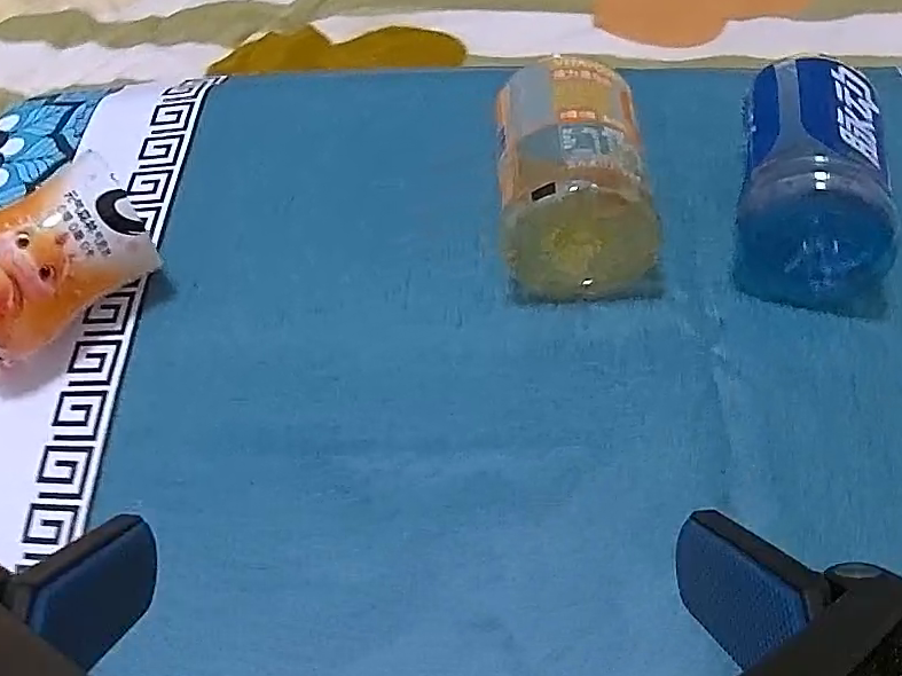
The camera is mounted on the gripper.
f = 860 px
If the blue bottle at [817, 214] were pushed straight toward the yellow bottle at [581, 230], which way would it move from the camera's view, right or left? left
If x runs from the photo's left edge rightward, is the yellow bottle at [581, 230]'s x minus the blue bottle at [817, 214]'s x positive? no
